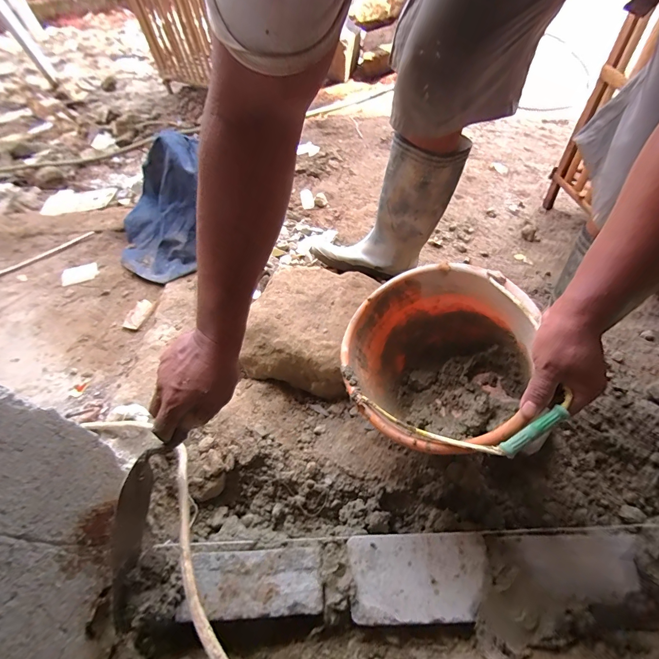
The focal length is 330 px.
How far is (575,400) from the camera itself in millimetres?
348

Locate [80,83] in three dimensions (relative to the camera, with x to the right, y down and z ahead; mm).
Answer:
(-1363, -1347, 1782)

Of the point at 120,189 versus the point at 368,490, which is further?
the point at 120,189

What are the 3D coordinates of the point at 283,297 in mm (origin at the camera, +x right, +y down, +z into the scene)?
(-100, -70, 714)

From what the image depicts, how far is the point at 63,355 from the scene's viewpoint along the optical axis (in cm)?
72.9

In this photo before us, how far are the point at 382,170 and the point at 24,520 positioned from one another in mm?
1292

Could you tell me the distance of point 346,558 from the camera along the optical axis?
46.7 cm

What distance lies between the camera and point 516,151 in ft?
4.338

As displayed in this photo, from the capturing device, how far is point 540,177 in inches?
45.73

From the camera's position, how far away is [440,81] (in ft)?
1.621

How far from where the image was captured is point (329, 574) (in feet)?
1.484

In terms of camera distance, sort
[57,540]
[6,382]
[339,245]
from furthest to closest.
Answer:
1. [339,245]
2. [6,382]
3. [57,540]

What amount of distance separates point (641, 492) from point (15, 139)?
8.205ft

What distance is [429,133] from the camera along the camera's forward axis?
56.6 centimetres

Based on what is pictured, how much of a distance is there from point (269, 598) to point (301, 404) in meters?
0.314

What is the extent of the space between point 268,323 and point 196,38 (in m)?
1.659

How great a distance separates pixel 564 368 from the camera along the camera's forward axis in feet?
1.128

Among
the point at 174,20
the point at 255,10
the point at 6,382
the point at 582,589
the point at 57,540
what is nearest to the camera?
the point at 255,10

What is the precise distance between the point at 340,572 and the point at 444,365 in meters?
0.389

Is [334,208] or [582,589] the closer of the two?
[582,589]

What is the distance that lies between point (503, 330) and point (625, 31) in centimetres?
73.0

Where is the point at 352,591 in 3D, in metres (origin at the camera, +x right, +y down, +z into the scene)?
(0.030, 0.352, 0.439)
